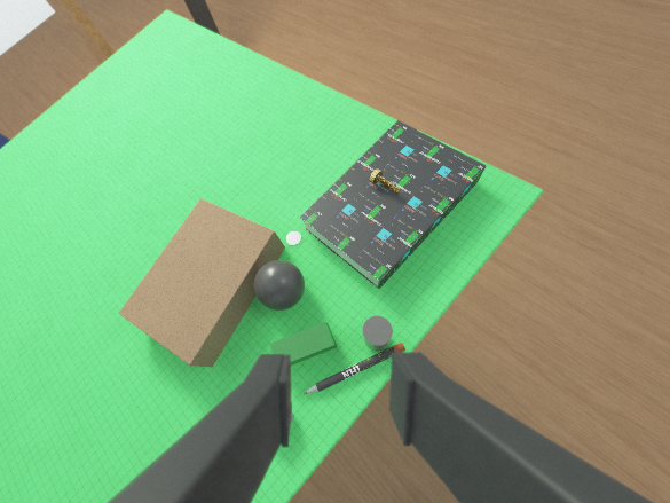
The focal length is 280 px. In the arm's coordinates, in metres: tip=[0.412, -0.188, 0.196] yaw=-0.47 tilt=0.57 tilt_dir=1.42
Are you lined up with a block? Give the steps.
Block: at (306, 343)
Where the gripper would land: (362, 377)
Offset right in the picture ~ -0.064 m
Offset up in the picture ~ 0.040 m
Picture right, in the arm's axes = (cos(yaw), sin(yaw)) = (cos(-0.47), sin(-0.47)) = (0.892, -0.453)
Picture up, in the arm's axes = (-sin(yaw), cos(yaw)) = (0.453, 0.892)
Move = offset right * picture right + offset up * picture up = -0.064 * (0.892, -0.453) + 0.040 * (0.453, 0.892) = (-0.039, 0.065) m
New position = tip + move = (0.412, -0.188) + (-0.039, 0.065) = (0.373, -0.123) m
Length of the move = sqrt((-0.039)**2 + 0.065**2) = 0.076 m
Lined up (within 0.02 m)? 0.076 >= 0.02, so no
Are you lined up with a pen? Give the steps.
Pen: at (356, 368)
Where the gripper would land: (362, 377)
Offset right in the picture ~ -0.006 m
Offset up in the picture ~ 0.012 m
Picture right, in the arm's axes = (cos(yaw), sin(yaw)) = (cos(-0.47), sin(-0.47)) = (0.892, -0.453)
Picture up, in the arm's axes = (-sin(yaw), cos(yaw)) = (0.453, 0.892)
Move = offset right * picture right + offset up * picture up = -0.006 * (0.892, -0.453) + 0.012 * (0.453, 0.892) = (0.000, 0.013) m
New position = tip + move = (0.412, -0.188) + (0.000, 0.013) = (0.412, -0.175) m
Length of the move = sqrt(0.000**2 + 0.013**2) = 0.013 m
Lined up (within 0.02 m)? 0.013 < 0.02, so yes
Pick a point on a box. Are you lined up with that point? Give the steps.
Box: at (202, 283)
Where the gripper would land: (362, 377)
Offset right in the picture ~ -0.200 m
Offset up in the picture ~ 0.119 m
Picture right, in the arm's axes = (cos(yaw), sin(yaw)) = (cos(-0.47), sin(-0.47)) = (0.892, -0.453)
Picture up, in the arm's axes = (-sin(yaw), cos(yaw)) = (0.453, 0.892)
Move = offset right * picture right + offset up * picture up = -0.200 * (0.892, -0.453) + 0.119 * (0.453, 0.892) = (-0.124, 0.197) m
New position = tip + move = (0.412, -0.188) + (-0.124, 0.197) = (0.288, 0.009) m
Length of the move = sqrt((-0.124)**2 + 0.197**2) = 0.233 m
Lined up (within 0.02 m)? 0.233 >= 0.02, so no
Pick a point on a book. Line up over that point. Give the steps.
Book: at (384, 213)
Where the gripper would land: (362, 377)
Offset right in the picture ~ 0.043 m
Offset up in the picture ~ 0.205 m
Picture right, in the arm's axes = (cos(yaw), sin(yaw)) = (cos(-0.47), sin(-0.47)) = (0.892, -0.453)
Picture up, in the arm's axes = (-sin(yaw), cos(yaw)) = (0.453, 0.892)
Move = offset right * picture right + offset up * picture up = 0.043 * (0.892, -0.453) + 0.205 * (0.453, 0.892) = (0.131, 0.163) m
New position = tip + move = (0.412, -0.188) + (0.131, 0.163) = (0.543, -0.025) m
Length of the move = sqrt(0.131**2 + 0.163**2) = 0.209 m
Lined up to begin with (within 0.02 m)? 0.209 >= 0.02, so no
